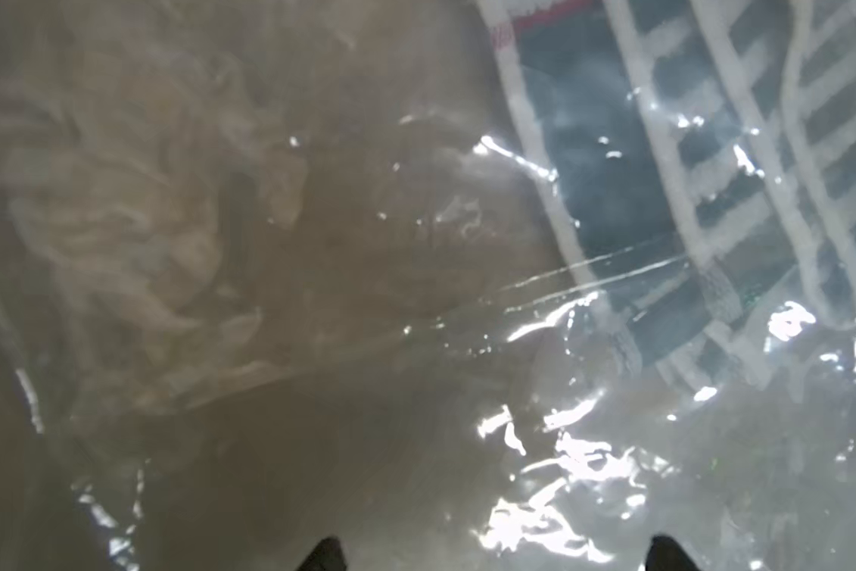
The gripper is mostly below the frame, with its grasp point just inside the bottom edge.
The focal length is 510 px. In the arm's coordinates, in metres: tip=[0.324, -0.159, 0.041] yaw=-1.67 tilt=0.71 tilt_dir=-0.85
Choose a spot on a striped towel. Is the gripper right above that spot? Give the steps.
Striped towel: at (773, 17)
Going straight down, the gripper lands at: (441, 509)
Gap right in the image ≈ 0.070 m
Gap up in the image ≈ 0.112 m
Image right, in the arm's axes = (cos(yaw), sin(yaw)) = (cos(-1.67), sin(-1.67)) = (-0.099, -0.995)
Image up, in the arm's axes = (-sin(yaw), cos(yaw)) = (0.995, -0.099)
Move = gap right × image right + gap up × image up = 0.070 × (-0.099, -0.995) + 0.112 × (0.995, -0.099) = (0.105, -0.081) m
Goal = tip + move = (0.324, -0.159) + (0.105, -0.081) = (0.429, -0.240) m
Length of the move = √(0.105² + (-0.081)²) = 0.133 m
Lined up (within 0.02 m)? 0.133 ≥ 0.02, so no
